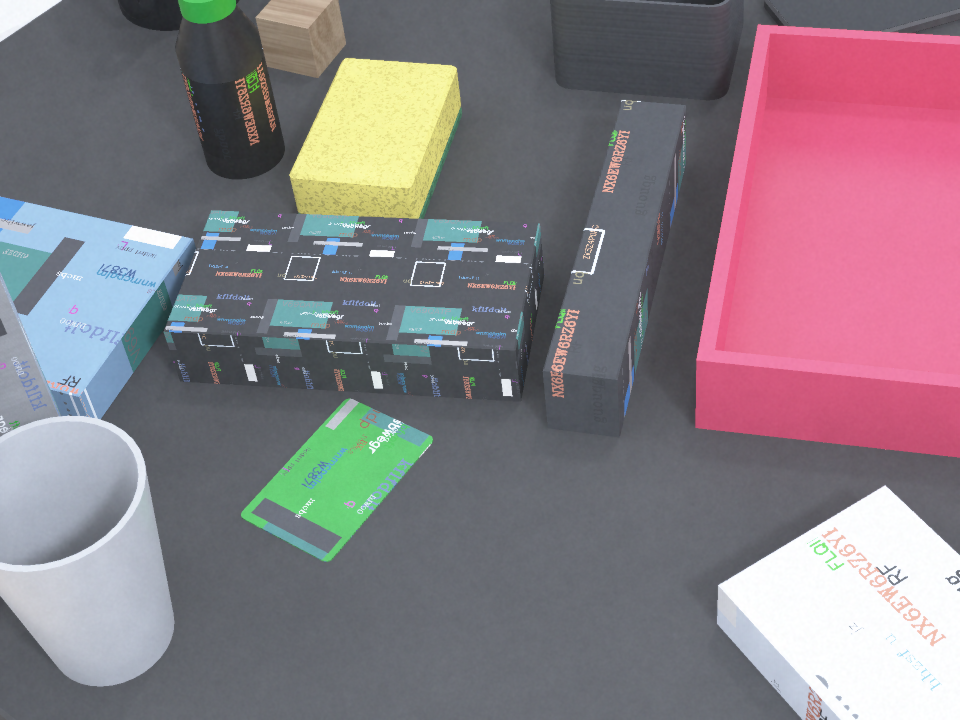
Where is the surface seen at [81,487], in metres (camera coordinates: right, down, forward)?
(-0.173, 0.055, 0.700)

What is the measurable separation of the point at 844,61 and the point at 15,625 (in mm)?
534

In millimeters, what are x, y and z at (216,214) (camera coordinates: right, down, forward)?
(-139, -77, 854)

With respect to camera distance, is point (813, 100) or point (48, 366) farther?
point (813, 100)

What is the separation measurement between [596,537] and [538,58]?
14.30 inches

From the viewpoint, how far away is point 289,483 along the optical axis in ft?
2.54

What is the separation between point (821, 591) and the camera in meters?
0.67

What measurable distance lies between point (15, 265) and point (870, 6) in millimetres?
523

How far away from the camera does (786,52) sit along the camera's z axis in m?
0.91

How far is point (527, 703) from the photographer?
68.2 centimetres

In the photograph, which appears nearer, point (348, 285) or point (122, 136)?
point (348, 285)

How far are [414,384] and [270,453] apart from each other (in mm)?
78

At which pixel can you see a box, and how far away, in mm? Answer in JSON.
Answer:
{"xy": [360, 304], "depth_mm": 799}

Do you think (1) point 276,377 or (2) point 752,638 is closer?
(2) point 752,638

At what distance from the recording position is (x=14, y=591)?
640mm

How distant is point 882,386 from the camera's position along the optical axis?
72.7 cm

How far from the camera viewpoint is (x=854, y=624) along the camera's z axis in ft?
2.16

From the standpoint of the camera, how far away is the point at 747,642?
2.226 feet
